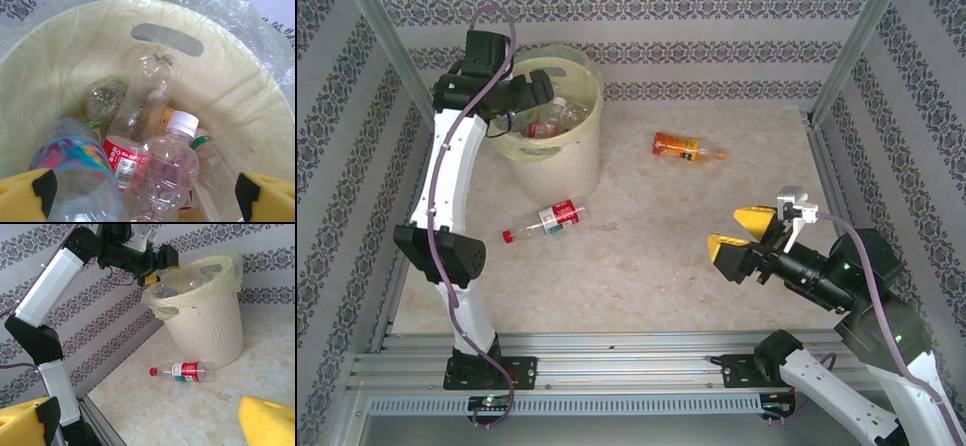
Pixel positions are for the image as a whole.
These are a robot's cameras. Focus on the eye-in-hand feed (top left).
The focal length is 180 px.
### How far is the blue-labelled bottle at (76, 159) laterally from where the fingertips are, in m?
left 0.052

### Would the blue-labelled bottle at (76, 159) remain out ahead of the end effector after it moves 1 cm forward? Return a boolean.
True

